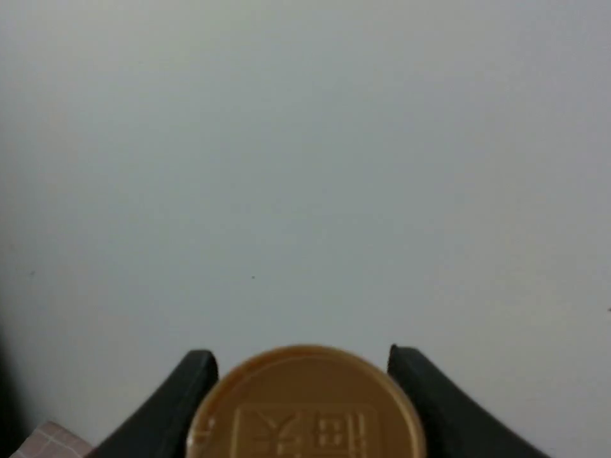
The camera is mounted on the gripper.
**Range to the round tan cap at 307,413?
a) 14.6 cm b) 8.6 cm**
b

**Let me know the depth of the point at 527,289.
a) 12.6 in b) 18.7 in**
a

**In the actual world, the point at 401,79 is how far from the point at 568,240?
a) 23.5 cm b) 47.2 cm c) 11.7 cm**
c

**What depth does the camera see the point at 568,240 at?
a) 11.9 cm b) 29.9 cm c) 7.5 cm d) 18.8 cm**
b

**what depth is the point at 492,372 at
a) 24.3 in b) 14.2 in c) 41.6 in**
b

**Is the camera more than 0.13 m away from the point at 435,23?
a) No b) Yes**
b

